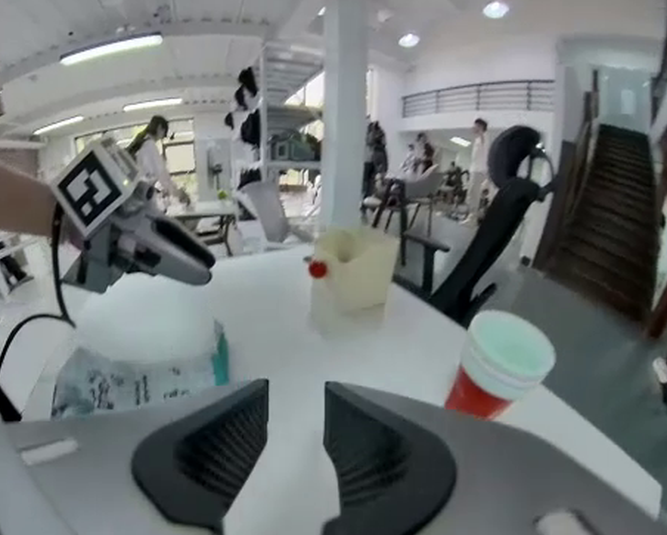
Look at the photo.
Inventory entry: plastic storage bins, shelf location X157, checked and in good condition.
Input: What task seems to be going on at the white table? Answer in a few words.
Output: Handling tabletop objects with grippers
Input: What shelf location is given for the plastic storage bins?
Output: The plastic storage bins are at shelf location X157.
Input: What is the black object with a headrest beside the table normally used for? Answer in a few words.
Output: Sitting on
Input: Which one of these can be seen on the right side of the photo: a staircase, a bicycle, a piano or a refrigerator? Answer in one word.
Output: Staircase
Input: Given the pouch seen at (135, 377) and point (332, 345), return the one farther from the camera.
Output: point (332, 345)
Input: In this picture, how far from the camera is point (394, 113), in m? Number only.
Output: 5.105
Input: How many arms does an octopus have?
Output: An octopus has eight arms.
